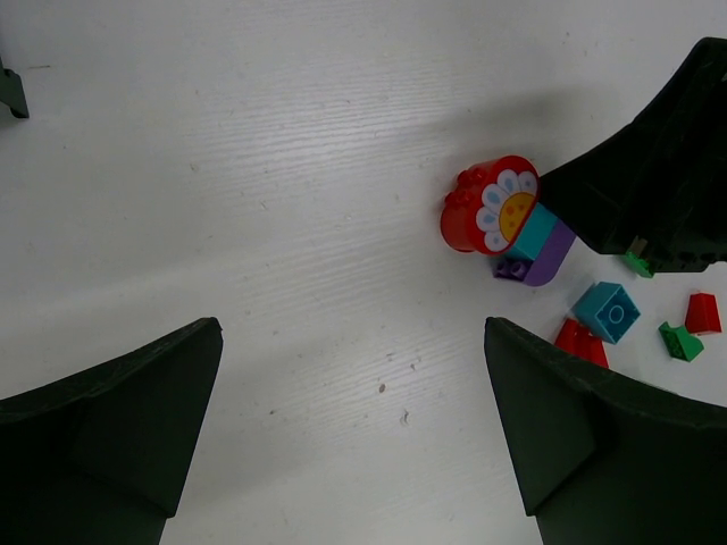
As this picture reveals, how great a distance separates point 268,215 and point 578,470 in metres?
0.209

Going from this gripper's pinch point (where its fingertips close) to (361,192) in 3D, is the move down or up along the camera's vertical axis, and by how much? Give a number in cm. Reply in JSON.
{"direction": "up", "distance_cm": 6.9}

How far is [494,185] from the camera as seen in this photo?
26.2 cm

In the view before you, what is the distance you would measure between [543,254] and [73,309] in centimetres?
27.0

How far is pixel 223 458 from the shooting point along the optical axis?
0.261 m

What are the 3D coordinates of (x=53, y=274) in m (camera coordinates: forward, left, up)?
(0.225, 0.160, 0.002)

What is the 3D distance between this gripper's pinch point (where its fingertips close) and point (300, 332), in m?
0.124

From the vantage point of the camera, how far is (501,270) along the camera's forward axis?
0.978 feet

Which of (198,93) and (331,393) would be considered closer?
(198,93)

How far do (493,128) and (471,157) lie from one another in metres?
0.025

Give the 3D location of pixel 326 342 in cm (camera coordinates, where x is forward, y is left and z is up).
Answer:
(27.3, 2.5, -3.9)

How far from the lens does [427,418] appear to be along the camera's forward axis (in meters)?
0.301

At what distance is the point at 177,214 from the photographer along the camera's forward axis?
0.240 m

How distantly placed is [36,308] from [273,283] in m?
0.120

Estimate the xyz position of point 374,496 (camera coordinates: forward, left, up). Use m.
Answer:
(0.295, -0.005, -0.145)

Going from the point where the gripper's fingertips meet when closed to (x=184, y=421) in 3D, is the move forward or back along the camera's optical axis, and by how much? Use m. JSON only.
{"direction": "back", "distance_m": 0.026}

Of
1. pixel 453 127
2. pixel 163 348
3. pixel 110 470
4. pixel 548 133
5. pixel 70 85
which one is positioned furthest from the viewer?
pixel 548 133

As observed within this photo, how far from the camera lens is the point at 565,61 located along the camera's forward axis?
30.5 centimetres

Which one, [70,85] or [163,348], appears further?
[70,85]

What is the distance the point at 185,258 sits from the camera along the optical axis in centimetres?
24.3

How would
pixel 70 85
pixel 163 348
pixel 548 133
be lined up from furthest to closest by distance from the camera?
pixel 548 133 > pixel 70 85 > pixel 163 348

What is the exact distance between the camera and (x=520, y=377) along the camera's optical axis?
115 millimetres

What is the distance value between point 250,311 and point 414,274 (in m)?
0.104

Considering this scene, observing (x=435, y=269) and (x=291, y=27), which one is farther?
(x=435, y=269)

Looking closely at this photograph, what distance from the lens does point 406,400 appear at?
11.58 inches

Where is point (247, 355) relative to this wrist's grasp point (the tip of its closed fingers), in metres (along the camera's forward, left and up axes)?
(0.110, 0.064, -0.029)

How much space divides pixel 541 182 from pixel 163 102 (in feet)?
0.730
